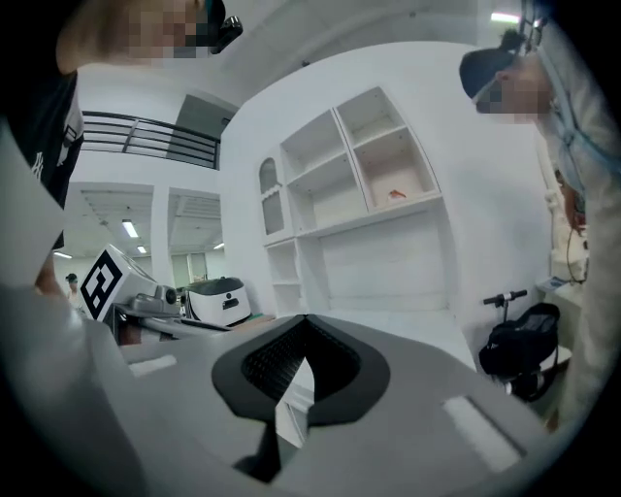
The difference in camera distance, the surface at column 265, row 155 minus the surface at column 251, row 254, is -0.56 meters.
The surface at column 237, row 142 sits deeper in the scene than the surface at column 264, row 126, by 0.39 meters.
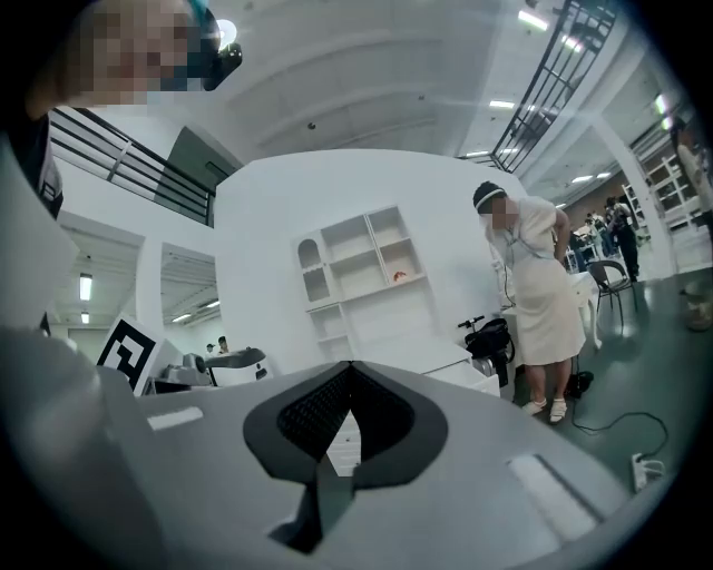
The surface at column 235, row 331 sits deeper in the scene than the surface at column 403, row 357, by 0.65 meters.
